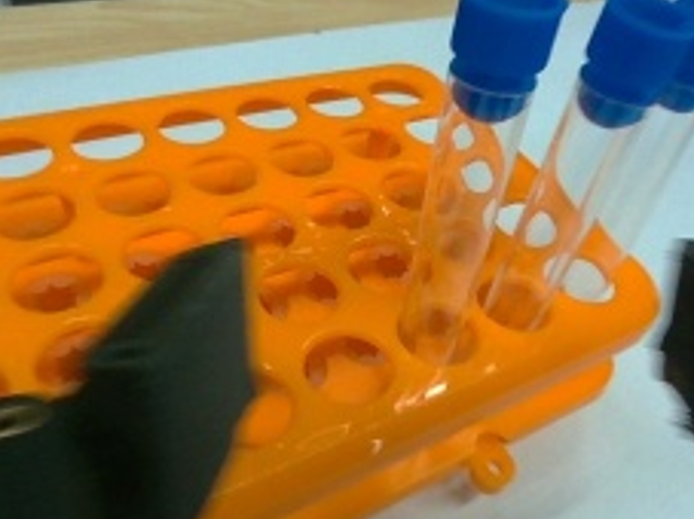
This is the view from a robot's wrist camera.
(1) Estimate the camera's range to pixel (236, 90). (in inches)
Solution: It's about 7.9 inches away.
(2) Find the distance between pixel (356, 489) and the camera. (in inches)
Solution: I'd say 5.7 inches.
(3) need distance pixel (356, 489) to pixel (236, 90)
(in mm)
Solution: About 121 millimeters, straight-line.
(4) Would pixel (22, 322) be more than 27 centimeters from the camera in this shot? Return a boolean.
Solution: false
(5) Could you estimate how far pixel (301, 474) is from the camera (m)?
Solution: Somewhere near 0.123 meters.
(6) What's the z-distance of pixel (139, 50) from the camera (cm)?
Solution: It's roughly 34.0 centimeters from the lens.
